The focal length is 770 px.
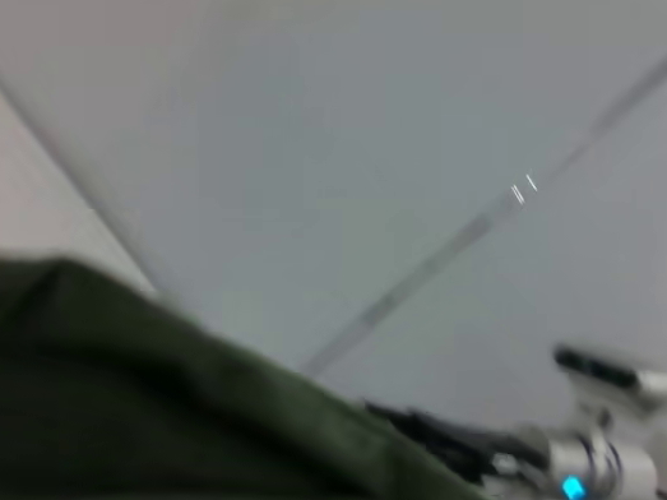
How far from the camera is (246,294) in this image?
839 millimetres

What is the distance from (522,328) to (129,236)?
436 millimetres

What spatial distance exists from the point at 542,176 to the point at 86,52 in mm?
521

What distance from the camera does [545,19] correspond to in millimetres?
787

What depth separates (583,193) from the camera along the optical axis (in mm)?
772

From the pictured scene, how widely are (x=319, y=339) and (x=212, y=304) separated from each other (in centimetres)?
12.6

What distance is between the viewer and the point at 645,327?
29.81 inches

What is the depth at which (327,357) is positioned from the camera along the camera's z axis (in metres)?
0.819

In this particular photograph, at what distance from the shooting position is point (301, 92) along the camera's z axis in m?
0.834

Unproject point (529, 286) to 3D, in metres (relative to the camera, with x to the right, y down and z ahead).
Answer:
(0.193, 0.036, 0.780)

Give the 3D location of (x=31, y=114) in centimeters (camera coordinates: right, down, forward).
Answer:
(-35.1, -15.8, 89.8)

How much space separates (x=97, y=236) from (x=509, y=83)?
45.8 cm

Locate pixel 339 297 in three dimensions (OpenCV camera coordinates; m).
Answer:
(0.007, 0.051, 0.818)

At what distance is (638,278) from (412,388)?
0.241m

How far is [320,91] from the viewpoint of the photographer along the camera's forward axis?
2.721 feet

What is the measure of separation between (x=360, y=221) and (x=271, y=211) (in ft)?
0.322

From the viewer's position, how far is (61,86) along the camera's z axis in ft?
2.923

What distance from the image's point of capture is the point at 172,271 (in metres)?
0.857
